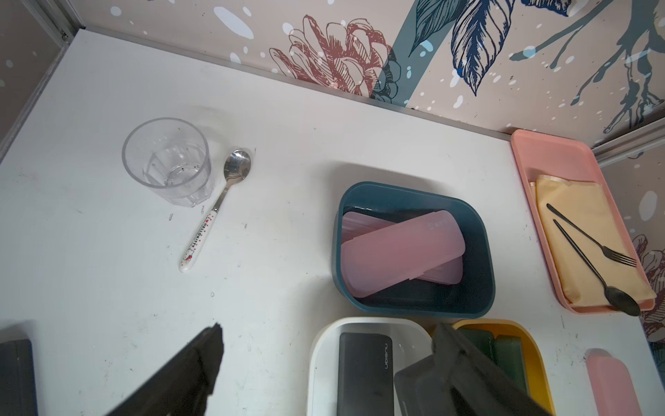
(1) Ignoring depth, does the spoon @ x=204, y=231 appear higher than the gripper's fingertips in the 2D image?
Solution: Yes.
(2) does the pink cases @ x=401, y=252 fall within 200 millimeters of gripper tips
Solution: No.
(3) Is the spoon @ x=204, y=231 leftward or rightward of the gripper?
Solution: Compared with the jaws, the spoon @ x=204, y=231 is off to the left.
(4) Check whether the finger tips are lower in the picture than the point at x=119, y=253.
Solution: Yes.
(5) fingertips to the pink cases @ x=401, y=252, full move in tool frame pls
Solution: The TCP reaches the pink cases @ x=401, y=252 after a tool-frame translation of 109 millimeters to the right, 132 millimeters down and 219 millimeters forward.
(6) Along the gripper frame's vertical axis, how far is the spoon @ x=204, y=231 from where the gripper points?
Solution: For the arm to point straight at the spoon @ x=204, y=231, its up/down shift in the gripper frame is 87 millimeters down.
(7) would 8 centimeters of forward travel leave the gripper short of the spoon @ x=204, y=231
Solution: Yes.
